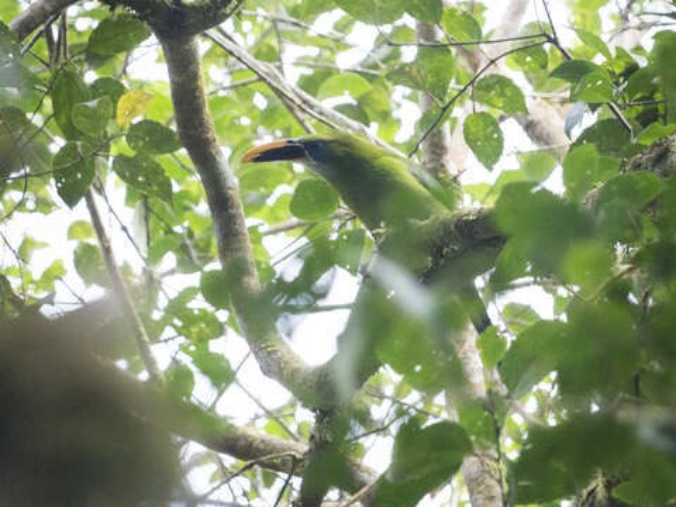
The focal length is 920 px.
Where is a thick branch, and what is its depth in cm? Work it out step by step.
Location: (228, 220)
Endpoints: (169, 40), (302, 400)
Apparent size = √((302 - 169)² + (400 - 40)²) = 384 px
Actual size ≈ 39.4 cm
Distance from the camera = focal length × actual size / apparent size = 920 × 39.4 / 384 = 94.4 cm
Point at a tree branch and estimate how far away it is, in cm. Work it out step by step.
Location: (293, 90)
Endpoints: (206, 34), (400, 154)
Apparent size = √((400 - 206)² + (154 - 34)²) = 228 px
Actual size ≈ 29.4 cm
Distance from the camera = focal length × actual size / apparent size = 920 × 29.4 / 228 = 118.6 cm
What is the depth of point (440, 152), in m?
1.193
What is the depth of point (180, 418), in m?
0.608
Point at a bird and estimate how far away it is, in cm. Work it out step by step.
Location: (373, 189)
Endpoints: (272, 141), (489, 321)
Apparent size = √((489 - 272)² + (321 - 141)²) = 282 px
Actual size ≈ 35.8 cm
Distance from the camera = focal length × actual size / apparent size = 920 × 35.8 / 282 = 116.8 cm
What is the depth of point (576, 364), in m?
0.572
